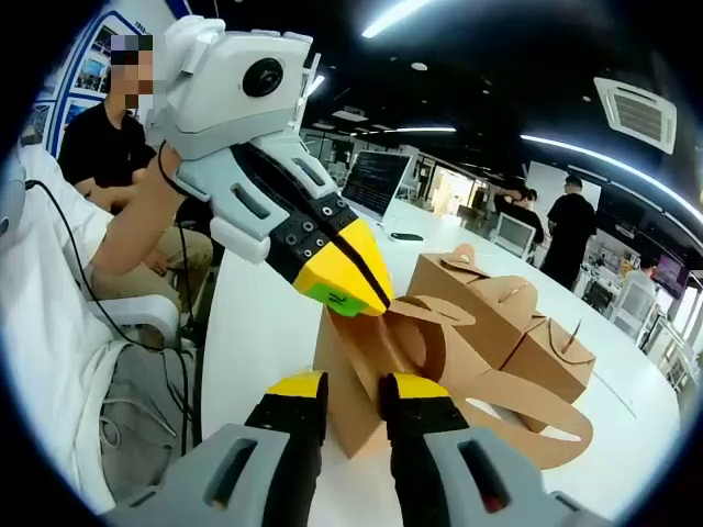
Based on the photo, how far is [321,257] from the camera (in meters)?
0.106

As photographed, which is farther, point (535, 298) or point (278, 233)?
point (535, 298)

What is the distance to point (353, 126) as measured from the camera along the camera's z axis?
5.090 meters

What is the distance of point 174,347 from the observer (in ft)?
1.016

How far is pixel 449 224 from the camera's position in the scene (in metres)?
1.159

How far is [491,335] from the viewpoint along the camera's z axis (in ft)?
0.712

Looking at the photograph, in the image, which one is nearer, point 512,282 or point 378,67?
point 512,282

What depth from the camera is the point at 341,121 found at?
5.014 m

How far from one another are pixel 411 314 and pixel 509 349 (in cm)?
16.3

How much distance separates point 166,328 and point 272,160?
0.375 m

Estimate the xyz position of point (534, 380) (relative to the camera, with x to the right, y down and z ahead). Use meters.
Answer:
(0.181, 0.117, 0.161)

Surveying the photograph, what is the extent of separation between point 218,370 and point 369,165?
86.3 centimetres

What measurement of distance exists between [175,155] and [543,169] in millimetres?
5583

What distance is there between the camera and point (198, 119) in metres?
0.071

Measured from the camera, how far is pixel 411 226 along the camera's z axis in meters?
0.864

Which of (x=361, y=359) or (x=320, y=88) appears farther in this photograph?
(x=320, y=88)

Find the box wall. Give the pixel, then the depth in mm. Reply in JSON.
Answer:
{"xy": [354, 395], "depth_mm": 110}

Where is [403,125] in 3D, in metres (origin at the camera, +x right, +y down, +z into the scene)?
(1.115, -3.337, 4.702)
